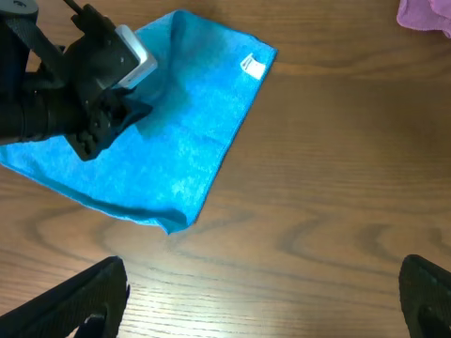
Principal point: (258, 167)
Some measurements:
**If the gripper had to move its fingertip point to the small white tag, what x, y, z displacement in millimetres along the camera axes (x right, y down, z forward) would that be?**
(-5, -166, 302)

